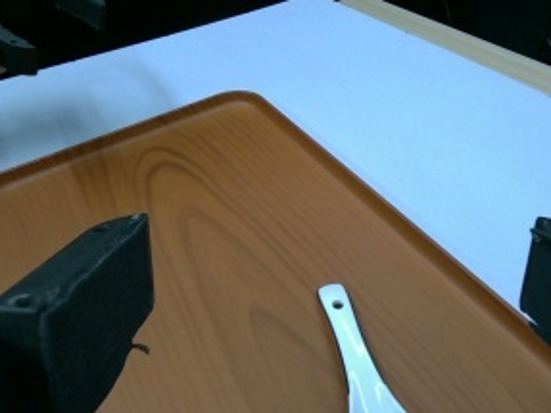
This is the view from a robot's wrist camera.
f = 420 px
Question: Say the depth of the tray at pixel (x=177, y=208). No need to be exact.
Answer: ~13 inches

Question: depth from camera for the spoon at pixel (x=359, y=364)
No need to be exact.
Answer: ~9 inches

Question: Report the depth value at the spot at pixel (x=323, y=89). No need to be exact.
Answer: ~17 inches

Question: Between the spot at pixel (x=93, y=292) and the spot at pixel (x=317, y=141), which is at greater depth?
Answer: the spot at pixel (x=317, y=141)

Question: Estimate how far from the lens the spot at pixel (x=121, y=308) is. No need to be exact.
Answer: ~3 inches

